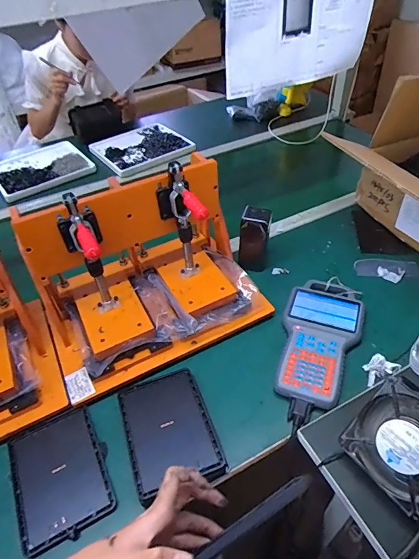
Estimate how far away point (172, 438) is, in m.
0.527
